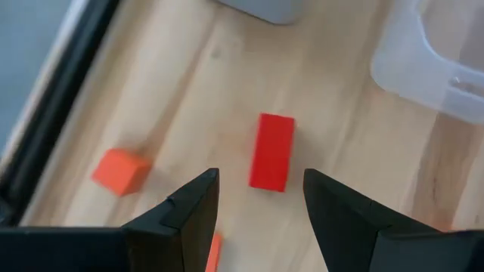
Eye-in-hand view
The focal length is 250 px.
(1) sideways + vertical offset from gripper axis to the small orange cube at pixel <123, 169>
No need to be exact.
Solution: Left by 11 centimeters, then down by 4 centimeters.
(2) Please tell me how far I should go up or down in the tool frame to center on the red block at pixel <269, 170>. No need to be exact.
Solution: Down by 4 centimeters.
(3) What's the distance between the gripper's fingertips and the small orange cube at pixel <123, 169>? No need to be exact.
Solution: 14 centimeters.
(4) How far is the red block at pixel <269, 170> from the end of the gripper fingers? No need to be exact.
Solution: 9 centimeters.
